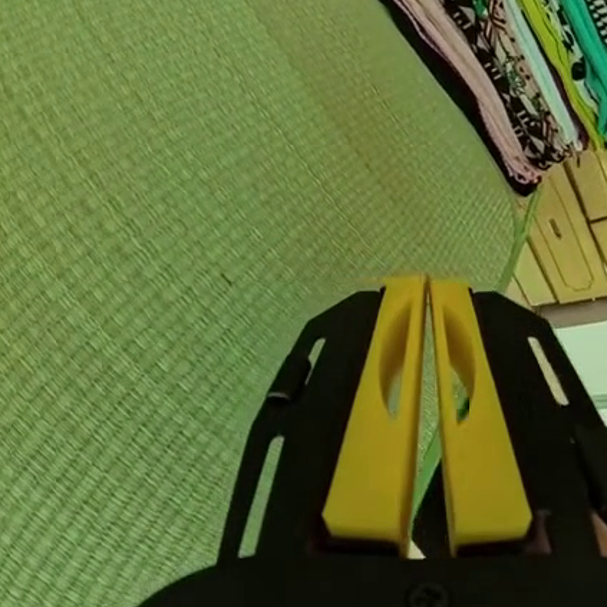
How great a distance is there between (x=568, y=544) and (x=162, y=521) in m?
0.22

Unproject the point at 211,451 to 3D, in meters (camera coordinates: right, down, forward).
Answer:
(-0.059, 0.088, 0.241)

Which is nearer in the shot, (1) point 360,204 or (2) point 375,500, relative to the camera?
(2) point 375,500

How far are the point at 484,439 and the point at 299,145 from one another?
0.983ft

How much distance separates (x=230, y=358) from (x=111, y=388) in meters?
0.08

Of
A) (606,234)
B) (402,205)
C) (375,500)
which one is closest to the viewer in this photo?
(375,500)

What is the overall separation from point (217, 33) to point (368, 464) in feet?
1.10

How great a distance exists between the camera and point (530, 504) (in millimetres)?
57

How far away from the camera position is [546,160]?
0.48 metres

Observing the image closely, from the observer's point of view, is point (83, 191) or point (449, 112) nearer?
point (83, 191)

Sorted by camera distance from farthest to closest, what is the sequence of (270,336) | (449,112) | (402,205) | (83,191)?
1. (449,112)
2. (402,205)
3. (270,336)
4. (83,191)

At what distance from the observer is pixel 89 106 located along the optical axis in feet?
0.75

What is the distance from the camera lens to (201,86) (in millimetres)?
276

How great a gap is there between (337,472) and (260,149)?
27.7 cm

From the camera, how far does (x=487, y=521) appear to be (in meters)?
0.06

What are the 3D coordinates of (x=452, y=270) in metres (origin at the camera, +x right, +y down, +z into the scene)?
(0.155, -0.035, 0.402)

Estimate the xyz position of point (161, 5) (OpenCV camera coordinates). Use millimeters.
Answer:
(-125, -219, 257)

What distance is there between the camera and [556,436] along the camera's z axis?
0.214 feet

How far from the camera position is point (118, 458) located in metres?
0.21

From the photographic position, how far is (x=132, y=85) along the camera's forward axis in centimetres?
24.6

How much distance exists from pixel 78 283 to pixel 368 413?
0.20m

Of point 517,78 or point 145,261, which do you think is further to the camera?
point 517,78

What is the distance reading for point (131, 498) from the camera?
209mm
